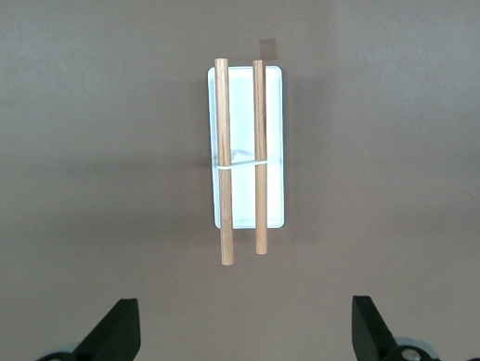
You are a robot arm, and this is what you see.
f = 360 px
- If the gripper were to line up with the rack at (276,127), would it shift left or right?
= right
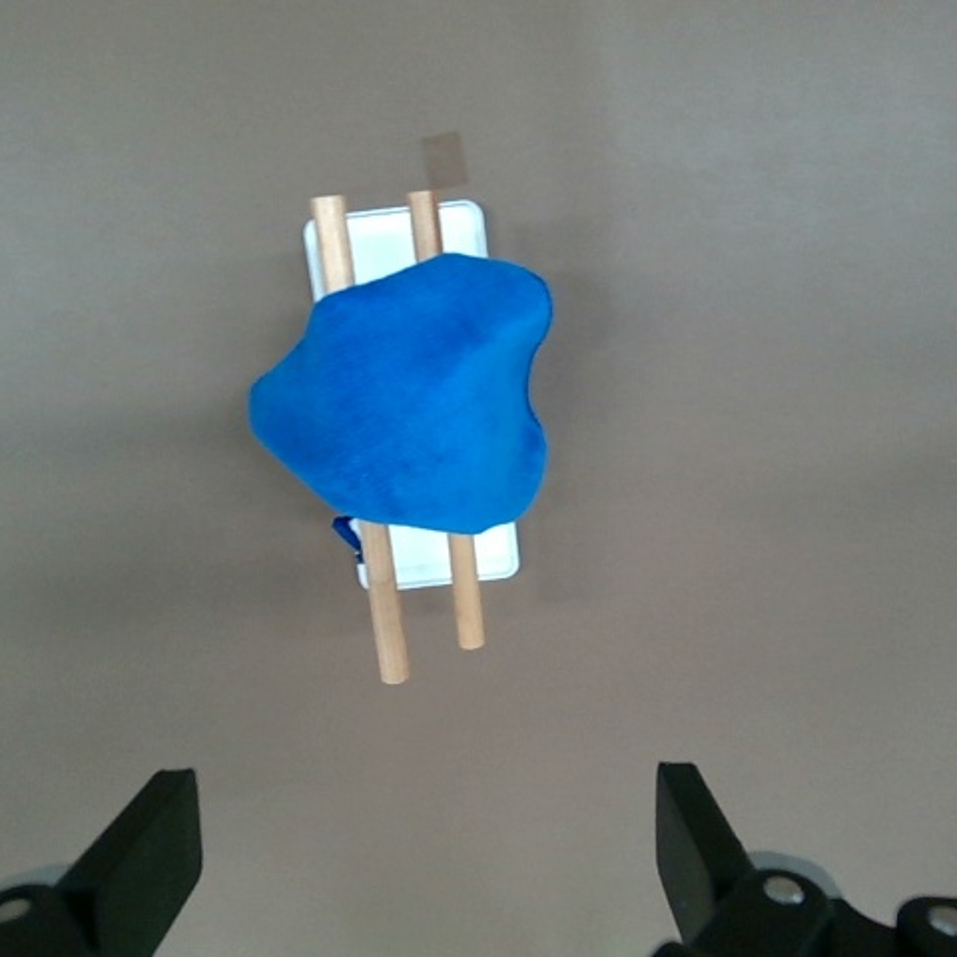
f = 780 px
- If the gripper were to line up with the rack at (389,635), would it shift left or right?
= left
